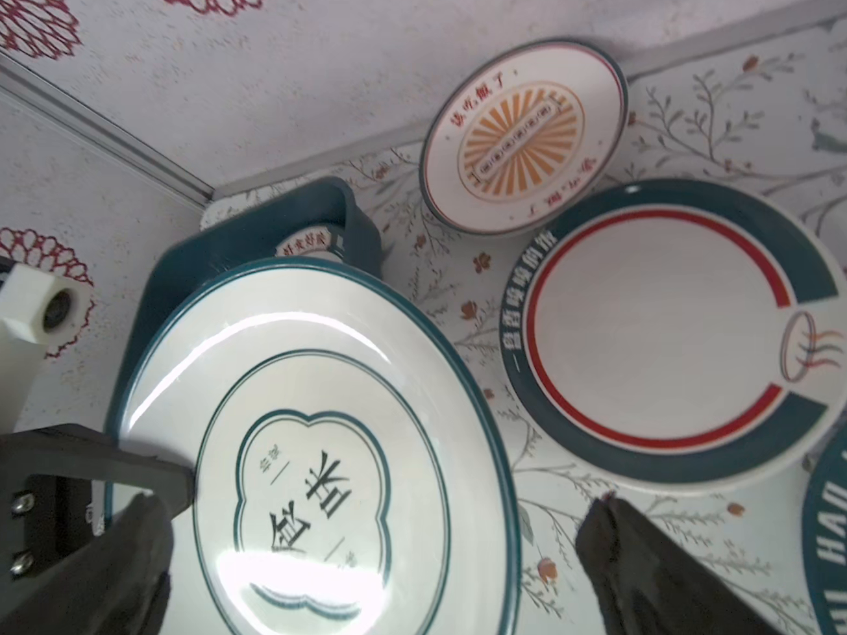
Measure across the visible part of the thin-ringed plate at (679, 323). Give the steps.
Physical size ≈ 17.4 cm
Edges: (679, 180), (679, 491)
Size in the image = 491 - 180 = 311 px
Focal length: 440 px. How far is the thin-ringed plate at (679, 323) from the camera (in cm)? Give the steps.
Depth = focal length · physical size / size in the image = 440 · 17.4 / 311 = 24.6 cm
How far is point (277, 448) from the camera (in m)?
0.18
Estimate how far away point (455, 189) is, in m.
0.40
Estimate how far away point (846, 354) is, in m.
0.21
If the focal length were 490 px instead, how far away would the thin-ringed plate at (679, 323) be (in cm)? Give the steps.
Depth = focal length · physical size / size in the image = 490 · 17.4 / 311 = 27.4 cm
